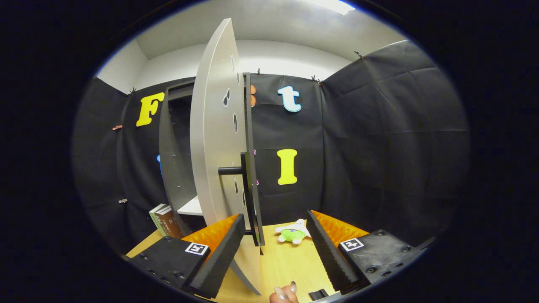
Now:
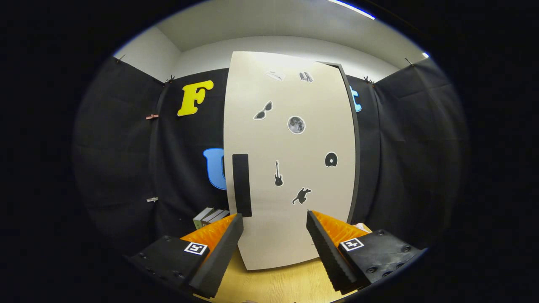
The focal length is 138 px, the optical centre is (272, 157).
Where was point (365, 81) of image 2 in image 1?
[312, 80]
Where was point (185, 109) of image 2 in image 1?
[142, 120]
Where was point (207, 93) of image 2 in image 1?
[159, 104]
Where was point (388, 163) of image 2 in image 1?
[332, 160]
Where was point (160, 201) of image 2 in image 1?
[129, 202]
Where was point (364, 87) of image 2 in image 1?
[309, 86]
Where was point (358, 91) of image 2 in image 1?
[300, 91]
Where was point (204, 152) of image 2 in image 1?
[157, 157]
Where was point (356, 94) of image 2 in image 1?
[297, 94]
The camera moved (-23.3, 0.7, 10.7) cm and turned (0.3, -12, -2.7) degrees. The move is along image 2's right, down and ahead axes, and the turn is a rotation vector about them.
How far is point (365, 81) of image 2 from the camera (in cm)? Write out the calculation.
Same point in image 1: (312, 80)
Lens distortion: too large to triangulate
Depth by eye ≈ 86.1 cm
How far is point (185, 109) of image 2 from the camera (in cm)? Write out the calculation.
Same point in image 1: (142, 120)
Lens distortion: too large to triangulate
Depth by eye ≈ 75.7 cm
